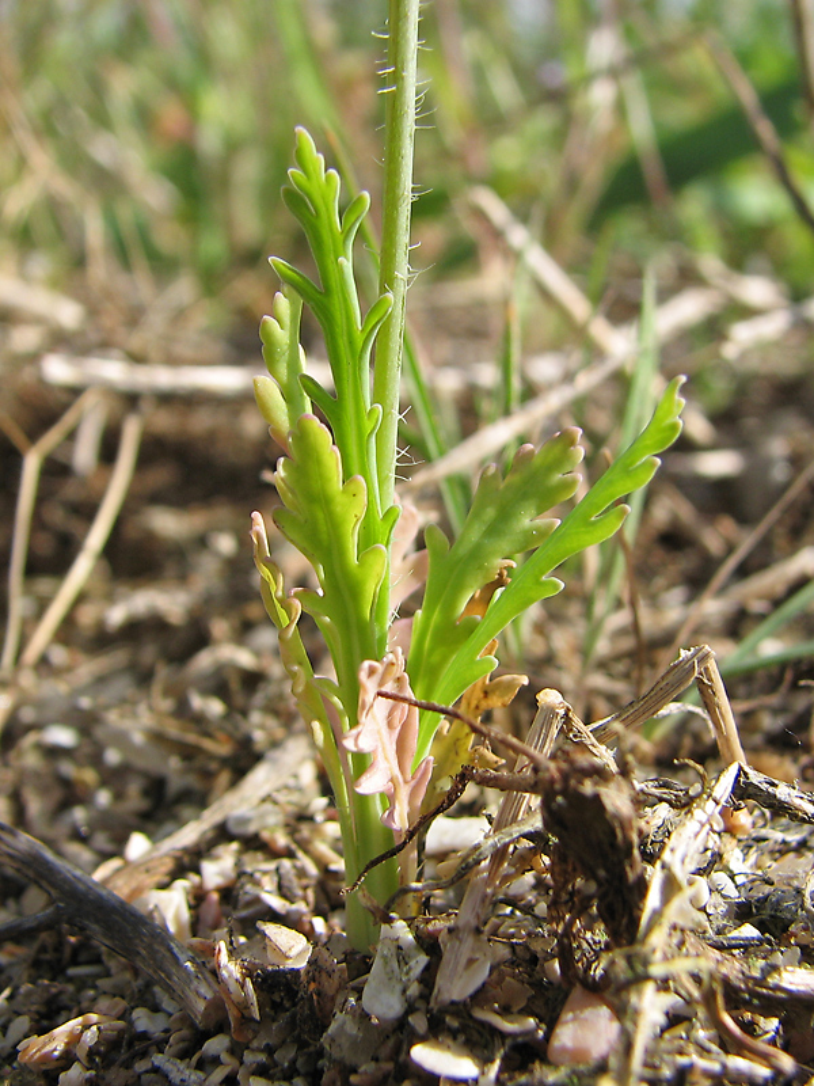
Relative to the camera, the small pebble near x=584, y=1031 sits at a depth of 0.072 metres.
In camera coordinates, the white shell fragment near x=64, y=1040 has a depth of 0.084 metres.
The camera is separated from the green leaf near x=550, y=557 by 0.077 metres.
